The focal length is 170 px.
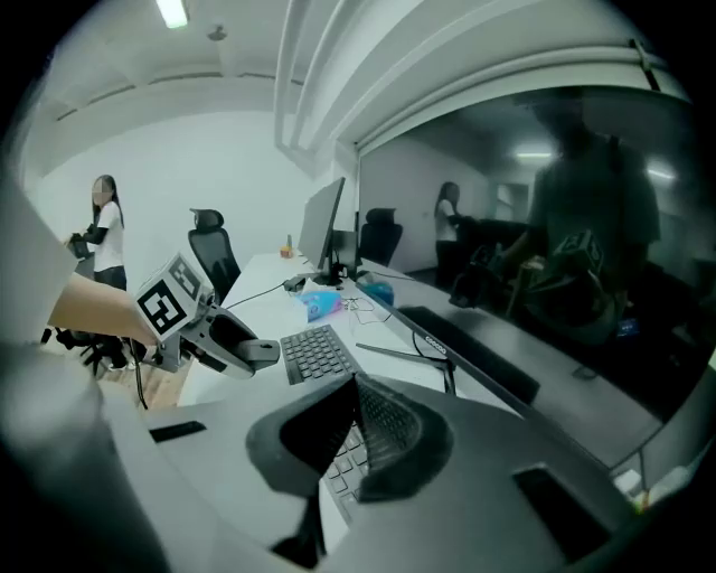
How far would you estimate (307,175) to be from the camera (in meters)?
1.767

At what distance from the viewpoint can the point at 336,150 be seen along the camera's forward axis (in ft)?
3.822

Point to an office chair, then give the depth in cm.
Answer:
[212, 252], 91.0 cm

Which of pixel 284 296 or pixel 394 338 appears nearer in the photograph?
pixel 394 338

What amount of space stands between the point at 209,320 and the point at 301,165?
2193 mm

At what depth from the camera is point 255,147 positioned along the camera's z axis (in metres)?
1.395

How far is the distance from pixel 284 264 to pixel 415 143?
3.564 feet

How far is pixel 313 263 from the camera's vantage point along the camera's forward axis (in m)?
0.619

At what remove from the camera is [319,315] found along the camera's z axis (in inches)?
19.91

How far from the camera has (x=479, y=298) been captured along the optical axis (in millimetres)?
182

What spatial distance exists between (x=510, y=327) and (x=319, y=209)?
2.384ft

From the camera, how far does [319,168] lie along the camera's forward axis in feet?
5.202

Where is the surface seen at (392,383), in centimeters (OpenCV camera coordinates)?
(2.0, 5.3, 8.8)

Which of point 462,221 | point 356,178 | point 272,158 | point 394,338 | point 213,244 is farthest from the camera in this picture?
point 272,158

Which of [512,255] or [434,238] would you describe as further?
[434,238]

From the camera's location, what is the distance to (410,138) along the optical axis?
0.226 meters

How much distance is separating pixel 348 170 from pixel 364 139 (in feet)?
0.950

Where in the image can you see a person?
(106, 241)

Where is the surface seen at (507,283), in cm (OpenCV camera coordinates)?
(16.3, -0.7, 14.9)
